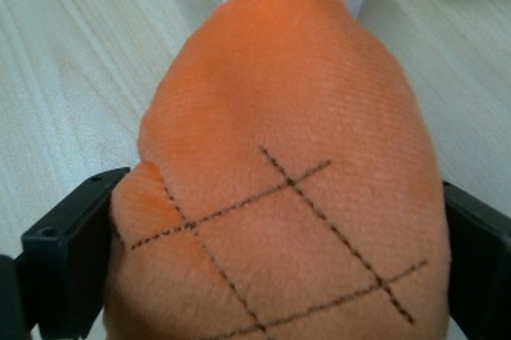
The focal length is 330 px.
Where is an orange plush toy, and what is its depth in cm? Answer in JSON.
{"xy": [281, 176], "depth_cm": 5.9}
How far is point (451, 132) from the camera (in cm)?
10.8
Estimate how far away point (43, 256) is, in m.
0.062
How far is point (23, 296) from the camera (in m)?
0.064
